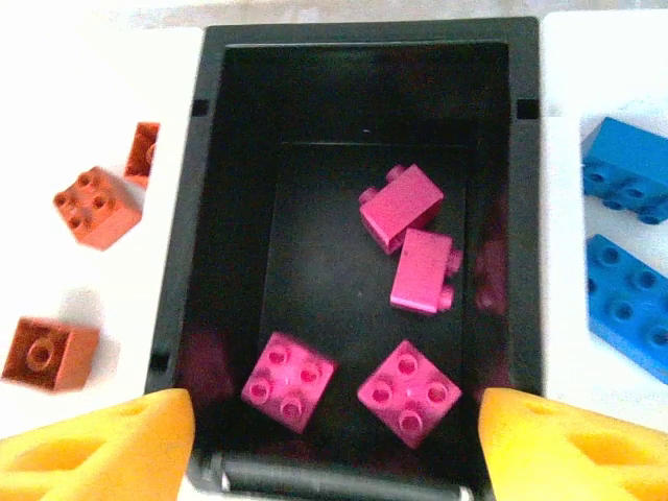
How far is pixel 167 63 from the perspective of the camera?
0.16 m

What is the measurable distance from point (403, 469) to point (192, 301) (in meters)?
0.10

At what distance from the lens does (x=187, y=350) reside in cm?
13.7

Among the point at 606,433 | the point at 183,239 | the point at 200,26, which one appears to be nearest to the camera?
the point at 606,433

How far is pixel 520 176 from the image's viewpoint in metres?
0.13

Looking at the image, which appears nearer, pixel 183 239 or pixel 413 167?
pixel 183 239

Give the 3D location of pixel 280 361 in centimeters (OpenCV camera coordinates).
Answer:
(-2.4, 4.7, 18.1)

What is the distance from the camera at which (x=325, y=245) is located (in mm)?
209

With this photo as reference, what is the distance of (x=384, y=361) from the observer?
0.18 m

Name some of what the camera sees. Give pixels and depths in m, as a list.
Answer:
- black bin (365,29): 0.145 m

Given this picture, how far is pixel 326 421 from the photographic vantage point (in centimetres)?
19.1

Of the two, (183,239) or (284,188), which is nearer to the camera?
(183,239)

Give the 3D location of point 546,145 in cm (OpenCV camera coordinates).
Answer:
(6.6, -3.4, 12.8)

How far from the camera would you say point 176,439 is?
0.279 ft

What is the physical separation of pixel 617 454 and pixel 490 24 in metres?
0.13

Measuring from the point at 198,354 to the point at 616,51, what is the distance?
0.578ft

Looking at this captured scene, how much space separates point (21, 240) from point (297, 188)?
170mm

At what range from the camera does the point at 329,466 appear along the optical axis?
153mm
